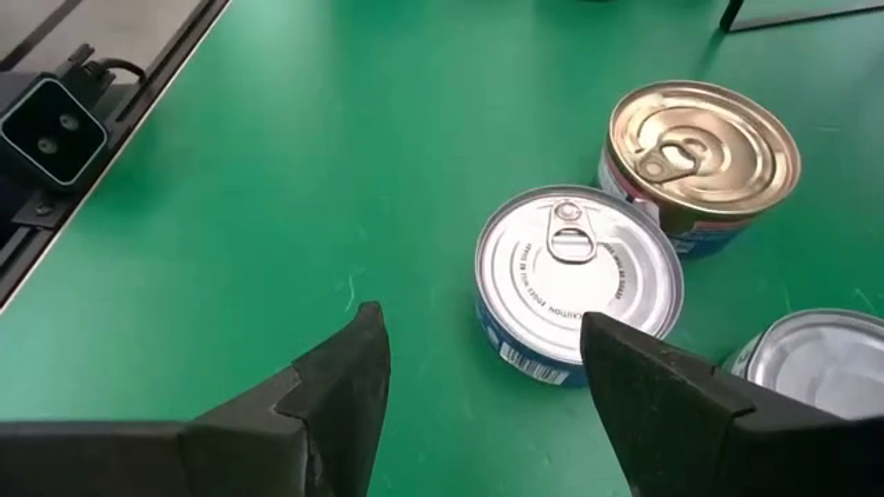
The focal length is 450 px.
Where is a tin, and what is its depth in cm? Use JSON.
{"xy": [700, 156], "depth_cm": 20.8}
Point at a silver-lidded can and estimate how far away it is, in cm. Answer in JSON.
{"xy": [575, 254], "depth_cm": 19.4}
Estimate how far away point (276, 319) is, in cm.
21.1
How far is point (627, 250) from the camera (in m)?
0.195
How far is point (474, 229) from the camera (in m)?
0.237
